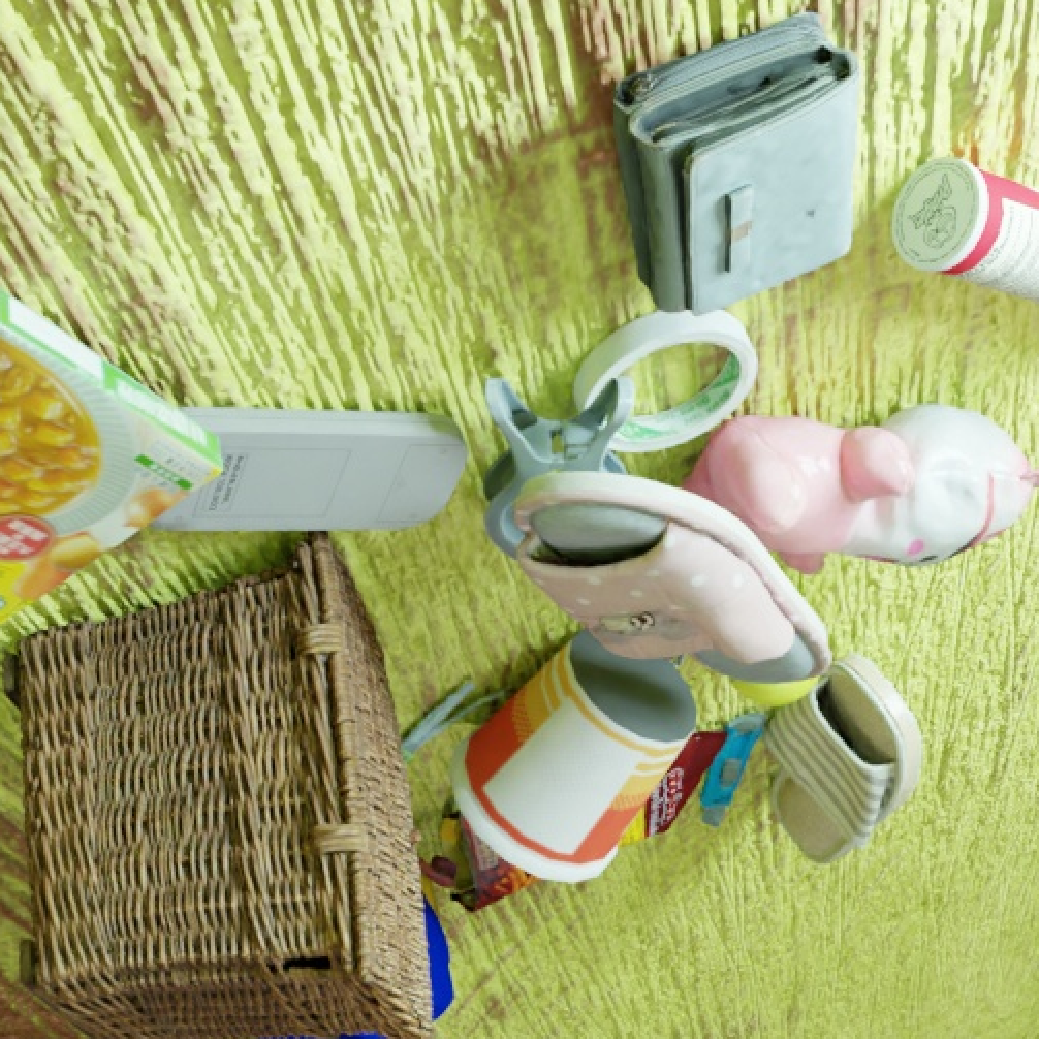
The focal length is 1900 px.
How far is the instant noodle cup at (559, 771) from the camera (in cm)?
119.1
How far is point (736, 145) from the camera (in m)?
0.788
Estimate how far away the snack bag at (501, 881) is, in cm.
138.4
